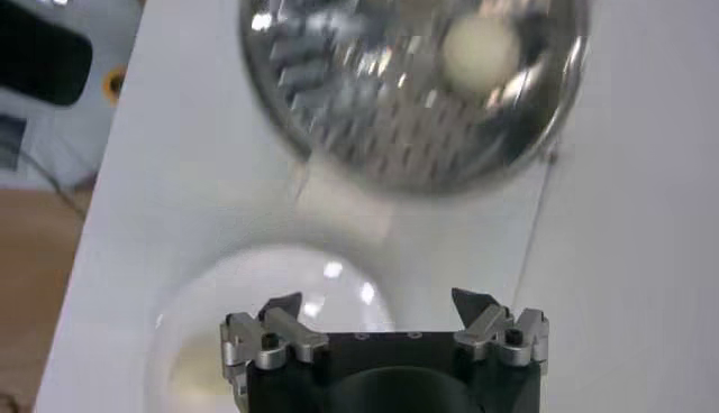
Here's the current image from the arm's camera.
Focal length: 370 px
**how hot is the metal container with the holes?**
I can't tell its temperature from a photo.

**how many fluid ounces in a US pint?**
16 US fluid ounces

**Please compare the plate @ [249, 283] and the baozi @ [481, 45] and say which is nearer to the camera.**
The baozi

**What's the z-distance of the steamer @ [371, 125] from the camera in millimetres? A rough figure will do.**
349 mm

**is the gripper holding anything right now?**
No, the jaws are open with nothing visible between them.

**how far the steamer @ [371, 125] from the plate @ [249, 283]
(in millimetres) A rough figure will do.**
249 mm

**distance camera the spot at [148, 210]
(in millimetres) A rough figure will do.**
433 mm

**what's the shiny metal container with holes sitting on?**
It's sitting on a white table surface.

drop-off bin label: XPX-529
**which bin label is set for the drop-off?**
The drop-off bin label is XPX-529.

